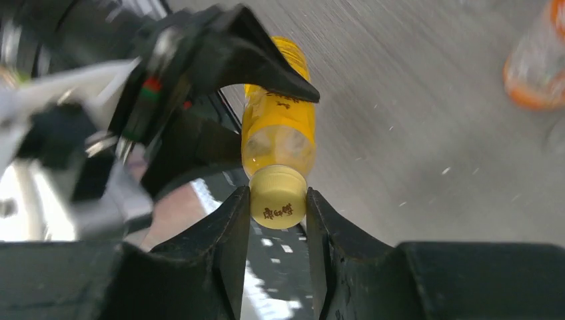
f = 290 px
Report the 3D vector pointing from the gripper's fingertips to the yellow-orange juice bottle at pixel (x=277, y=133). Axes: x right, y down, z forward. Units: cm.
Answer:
(-0.1, -3.3, 1.7)
